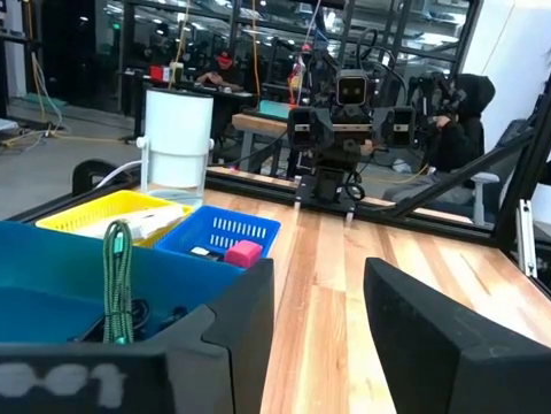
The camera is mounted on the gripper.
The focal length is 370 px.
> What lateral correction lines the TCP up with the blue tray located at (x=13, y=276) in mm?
287 mm to the left, more or less.
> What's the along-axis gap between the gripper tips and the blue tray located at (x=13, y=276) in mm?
It's 226 mm.
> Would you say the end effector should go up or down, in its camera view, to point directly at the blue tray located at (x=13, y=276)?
Down, in the image.
